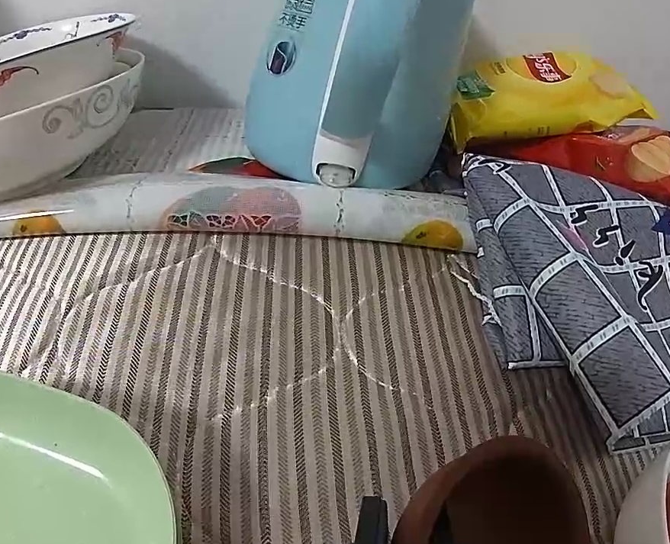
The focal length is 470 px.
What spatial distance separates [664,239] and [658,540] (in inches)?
8.69

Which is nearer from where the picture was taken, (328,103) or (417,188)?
(328,103)

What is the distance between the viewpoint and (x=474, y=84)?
345mm

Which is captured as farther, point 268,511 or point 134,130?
point 134,130

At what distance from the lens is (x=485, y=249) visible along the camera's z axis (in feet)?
0.84

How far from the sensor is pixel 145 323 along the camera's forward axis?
22.1 centimetres

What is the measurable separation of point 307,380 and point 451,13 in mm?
234

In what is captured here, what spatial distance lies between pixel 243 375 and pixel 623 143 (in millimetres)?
313

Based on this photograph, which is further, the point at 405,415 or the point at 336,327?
the point at 336,327

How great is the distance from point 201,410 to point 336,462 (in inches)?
2.49

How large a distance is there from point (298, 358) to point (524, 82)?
28.6 centimetres

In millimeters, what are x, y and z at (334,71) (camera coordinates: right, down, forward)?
(-3, -99, 215)

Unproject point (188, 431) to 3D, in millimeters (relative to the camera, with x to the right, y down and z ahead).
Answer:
(-64, 64, 184)

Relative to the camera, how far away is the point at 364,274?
27.1cm

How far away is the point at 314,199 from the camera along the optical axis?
26.8 centimetres

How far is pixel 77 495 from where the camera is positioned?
0.467 feet

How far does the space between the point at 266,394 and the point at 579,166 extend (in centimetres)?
28.5

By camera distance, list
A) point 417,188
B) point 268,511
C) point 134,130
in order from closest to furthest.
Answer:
1. point 268,511
2. point 417,188
3. point 134,130

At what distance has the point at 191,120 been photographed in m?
0.38

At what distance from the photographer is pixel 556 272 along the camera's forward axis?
0.705 feet

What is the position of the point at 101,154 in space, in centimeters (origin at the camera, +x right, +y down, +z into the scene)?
(-18.2, -10.1, 33.0)

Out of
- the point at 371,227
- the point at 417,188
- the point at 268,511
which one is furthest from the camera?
the point at 417,188

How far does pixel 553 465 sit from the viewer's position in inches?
4.36
